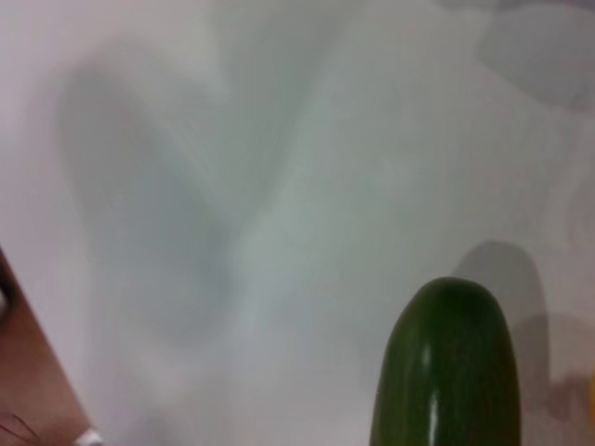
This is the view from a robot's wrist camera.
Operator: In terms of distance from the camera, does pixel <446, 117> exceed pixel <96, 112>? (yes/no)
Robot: no
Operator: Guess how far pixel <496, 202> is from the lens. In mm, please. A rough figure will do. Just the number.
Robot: 237
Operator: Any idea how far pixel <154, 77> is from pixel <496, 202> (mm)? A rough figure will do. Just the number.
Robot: 190
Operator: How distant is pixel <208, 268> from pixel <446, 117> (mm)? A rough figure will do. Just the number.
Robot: 137
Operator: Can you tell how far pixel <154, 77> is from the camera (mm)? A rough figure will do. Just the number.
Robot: 307
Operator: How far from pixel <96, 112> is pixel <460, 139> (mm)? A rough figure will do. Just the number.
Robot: 201
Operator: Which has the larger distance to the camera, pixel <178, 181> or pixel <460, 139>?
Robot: pixel <178, 181>
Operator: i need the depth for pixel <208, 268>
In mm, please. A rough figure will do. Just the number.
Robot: 287
